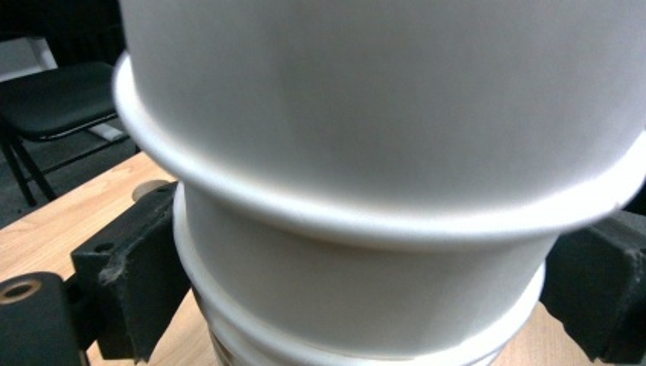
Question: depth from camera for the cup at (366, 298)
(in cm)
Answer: 4.8 cm

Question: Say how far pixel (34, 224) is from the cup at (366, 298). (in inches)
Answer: 18.3 in

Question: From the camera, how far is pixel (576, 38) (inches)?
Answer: 1.2 in

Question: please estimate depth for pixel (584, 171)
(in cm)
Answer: 4.0 cm

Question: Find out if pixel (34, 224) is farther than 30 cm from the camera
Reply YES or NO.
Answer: YES

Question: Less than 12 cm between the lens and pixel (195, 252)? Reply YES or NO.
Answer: YES

